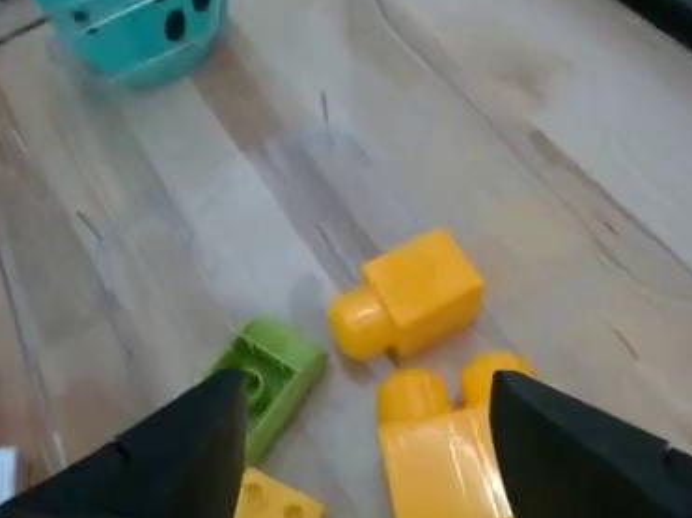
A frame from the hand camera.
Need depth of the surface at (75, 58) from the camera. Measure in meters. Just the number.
0.380

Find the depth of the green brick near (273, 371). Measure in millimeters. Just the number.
237

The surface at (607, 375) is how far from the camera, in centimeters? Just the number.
24.7

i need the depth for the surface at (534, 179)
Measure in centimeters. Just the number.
29.9

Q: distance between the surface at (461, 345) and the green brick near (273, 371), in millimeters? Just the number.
81

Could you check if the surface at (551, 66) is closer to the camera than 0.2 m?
no

